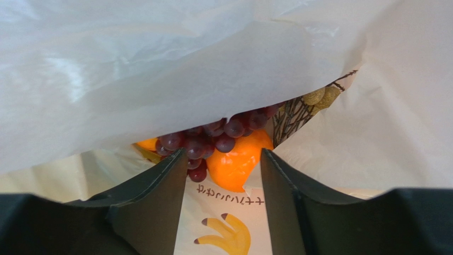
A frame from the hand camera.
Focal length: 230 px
Prompt: What lateral offset do the fingertips have to make up to be aligned with the small yellow fruit at (312, 100)?
[a] left by 9.0 cm
[b] right by 9.0 cm
Response: [b] right by 9.0 cm

Prompt: would 5 cm of forward travel leave the gripper short of the round orange at (231, 165)
[a] Yes
[b] No
Response: [b] No

Prompt: how far away is the small yellow fruit at (312, 100) from the camera in this shot
[a] 23.0 cm
[b] 12.3 cm
Response: [a] 23.0 cm

Prompt: Gripper pointing at the round orange at (231, 165) with under 3.1 cm of offset from its axis?
[a] No
[b] Yes
Response: [a] No

